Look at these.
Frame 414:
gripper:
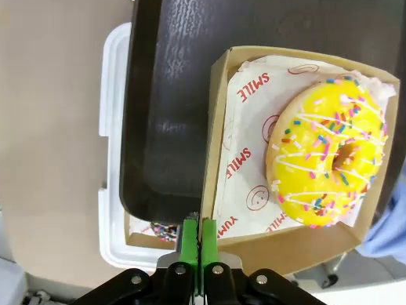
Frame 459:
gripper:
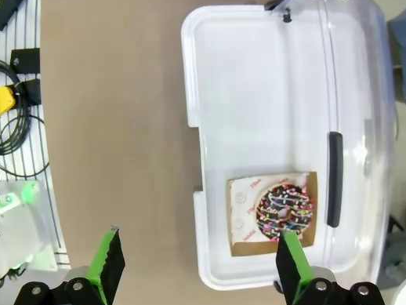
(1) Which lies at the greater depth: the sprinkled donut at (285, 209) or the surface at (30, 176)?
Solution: The surface at (30, 176)
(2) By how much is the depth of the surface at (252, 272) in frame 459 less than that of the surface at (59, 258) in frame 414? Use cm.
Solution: 9.8 centimetres
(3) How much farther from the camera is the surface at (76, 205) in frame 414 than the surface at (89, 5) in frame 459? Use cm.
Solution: 10.4 centimetres
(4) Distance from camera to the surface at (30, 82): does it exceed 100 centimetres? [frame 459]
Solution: Nope
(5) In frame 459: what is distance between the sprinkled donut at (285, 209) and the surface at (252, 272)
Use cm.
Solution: 12.8 centimetres
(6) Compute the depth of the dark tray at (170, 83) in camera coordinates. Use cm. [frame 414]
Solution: 24.5 centimetres
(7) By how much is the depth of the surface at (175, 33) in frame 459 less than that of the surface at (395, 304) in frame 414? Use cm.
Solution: 36.3 centimetres
